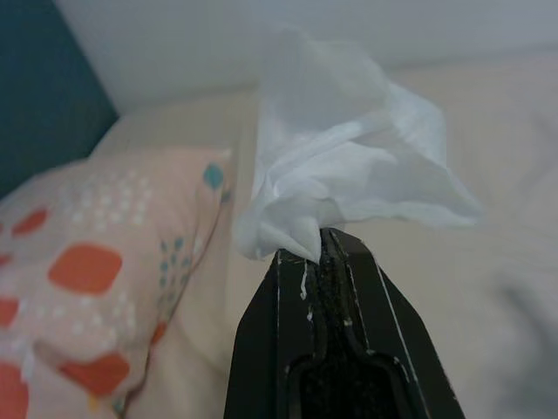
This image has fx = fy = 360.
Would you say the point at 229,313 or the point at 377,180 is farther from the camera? the point at 229,313
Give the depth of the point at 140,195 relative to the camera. 0.437m
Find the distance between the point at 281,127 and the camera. 0.118m
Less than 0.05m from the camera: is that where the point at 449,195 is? no
